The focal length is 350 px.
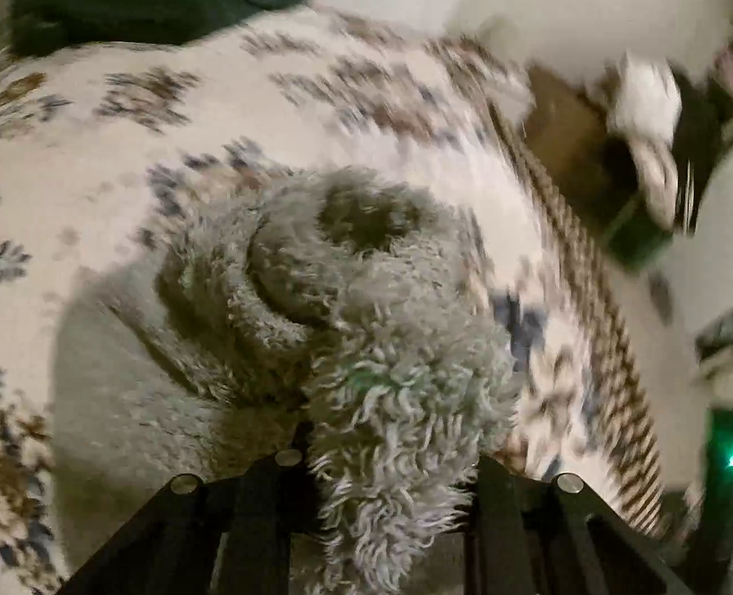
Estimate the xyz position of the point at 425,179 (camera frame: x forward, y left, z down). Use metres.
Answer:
(0.500, -0.089, -0.180)

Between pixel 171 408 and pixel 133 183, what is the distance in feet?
0.941

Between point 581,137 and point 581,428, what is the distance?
66.06 inches

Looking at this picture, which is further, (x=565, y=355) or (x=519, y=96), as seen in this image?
(x=519, y=96)

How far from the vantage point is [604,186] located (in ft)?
5.107

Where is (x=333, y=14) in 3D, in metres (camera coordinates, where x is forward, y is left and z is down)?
(0.949, 0.128, -1.043)

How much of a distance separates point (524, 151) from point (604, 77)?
137.0 cm

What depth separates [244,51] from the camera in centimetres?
59.2

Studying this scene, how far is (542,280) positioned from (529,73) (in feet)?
5.374

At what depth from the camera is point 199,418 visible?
0.228m

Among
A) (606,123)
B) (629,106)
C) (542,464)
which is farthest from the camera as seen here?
(606,123)

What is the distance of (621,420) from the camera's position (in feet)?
1.219

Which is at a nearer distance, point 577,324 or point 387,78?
point 577,324

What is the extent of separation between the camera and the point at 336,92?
1.911 ft

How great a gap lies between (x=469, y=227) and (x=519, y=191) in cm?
19.6

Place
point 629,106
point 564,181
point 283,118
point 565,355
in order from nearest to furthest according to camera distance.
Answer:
point 565,355 → point 283,118 → point 629,106 → point 564,181

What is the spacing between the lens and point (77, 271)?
0.264m

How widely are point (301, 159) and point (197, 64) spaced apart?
0.384m

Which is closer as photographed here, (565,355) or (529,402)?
(529,402)

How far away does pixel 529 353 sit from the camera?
0.385 metres

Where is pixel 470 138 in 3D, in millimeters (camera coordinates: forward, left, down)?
(638, -214, -331)

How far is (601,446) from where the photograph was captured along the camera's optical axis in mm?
340

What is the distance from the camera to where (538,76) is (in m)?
1.366
